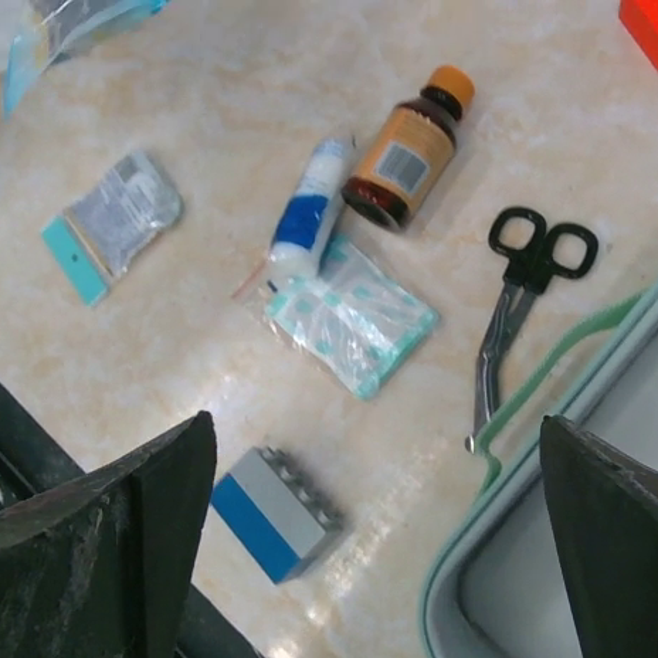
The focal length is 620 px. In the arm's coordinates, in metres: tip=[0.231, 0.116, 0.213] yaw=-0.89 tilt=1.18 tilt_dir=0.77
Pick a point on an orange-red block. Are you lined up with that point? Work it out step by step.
Orange-red block: pixel (657, 36)
Spot straight below the gripper: (458, 489)
Offset right in the picture ~ 0.129 m
Offset up in the picture ~ 0.255 m
Picture right, in the arm's axes = (cos(yaw), sin(yaw)) = (cos(-0.89), sin(-0.89)) = (0.629, -0.777)
Picture up, in the arm's axes = (-sin(yaw), cos(yaw)) = (0.777, 0.629)
Move = offset right * picture right + offset up * picture up = 0.129 * (0.629, -0.777) + 0.255 * (0.777, 0.629) = (0.279, 0.060) m
Target = tip + move = (0.231, 0.116) + (0.279, 0.060) = (0.510, 0.176) m
Distance to move = sqrt(0.279**2 + 0.060**2) = 0.285 m
Lined up (within 0.02 m)? 0.285 >= 0.02, so no
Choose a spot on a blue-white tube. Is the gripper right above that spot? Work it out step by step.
Blue-white tube: pixel (315, 204)
Spot straight below the gripper: (458, 489)
Offset right in the picture ~ -0.075 m
Offset up in the picture ~ 0.162 m
Picture right, in the arm's axes = (cos(yaw), sin(yaw)) = (cos(-0.89), sin(-0.89)) = (0.629, -0.777)
Picture up, in the arm's axes = (-sin(yaw), cos(yaw)) = (0.777, 0.629)
Move = offset right * picture right + offset up * picture up = -0.075 * (0.629, -0.777) + 0.162 * (0.777, 0.629) = (0.079, 0.160) m
Target = tip + move = (0.231, 0.116) + (0.079, 0.160) = (0.310, 0.276) m
Distance to move = sqrt(0.079**2 + 0.160**2) = 0.178 m
Lined up (within 0.02 m)? 0.178 >= 0.02, so no
